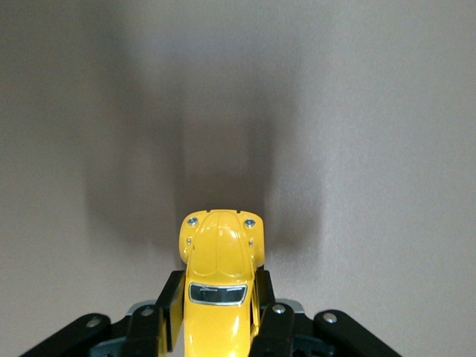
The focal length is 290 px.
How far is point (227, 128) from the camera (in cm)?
16.3
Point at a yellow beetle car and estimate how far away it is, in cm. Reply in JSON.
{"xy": [220, 241], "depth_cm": 13.7}
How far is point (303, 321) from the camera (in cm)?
11.5
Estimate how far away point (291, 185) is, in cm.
16.5
